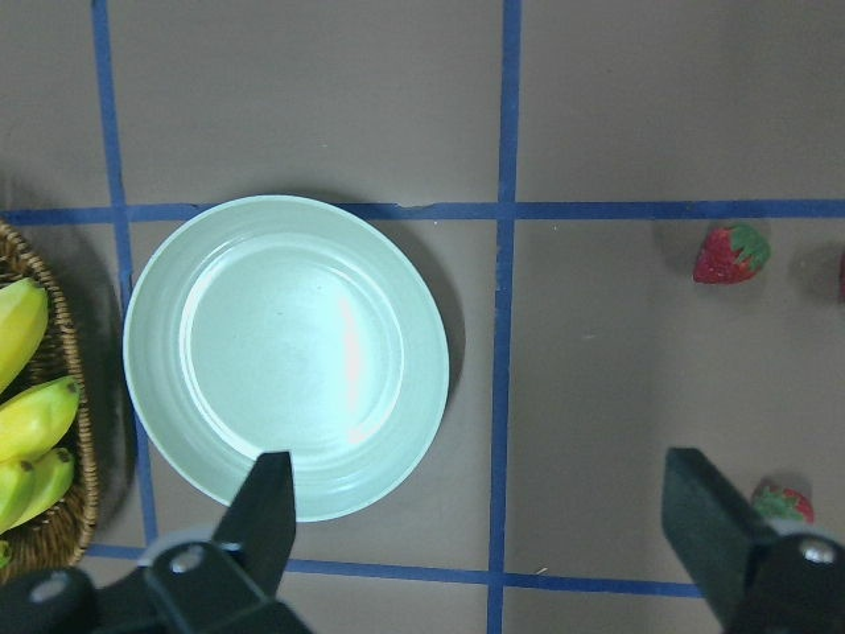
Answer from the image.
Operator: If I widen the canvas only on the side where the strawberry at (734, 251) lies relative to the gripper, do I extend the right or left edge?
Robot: right
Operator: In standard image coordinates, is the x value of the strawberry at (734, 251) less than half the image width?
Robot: no
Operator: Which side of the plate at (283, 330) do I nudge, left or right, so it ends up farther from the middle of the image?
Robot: right
